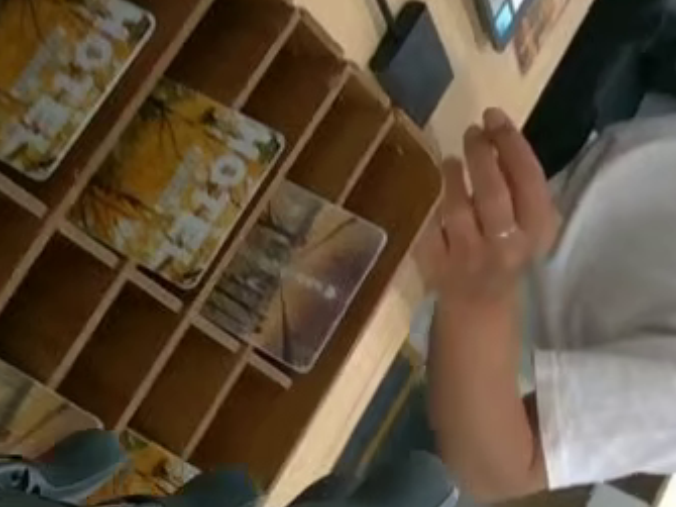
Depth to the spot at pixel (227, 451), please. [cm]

Approx. 29.7 cm.

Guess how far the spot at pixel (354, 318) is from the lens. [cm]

Approx. 30.4 cm.

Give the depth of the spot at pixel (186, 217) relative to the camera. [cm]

Approx. 26.0 cm.

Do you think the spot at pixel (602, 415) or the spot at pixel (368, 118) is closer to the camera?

The spot at pixel (368, 118).

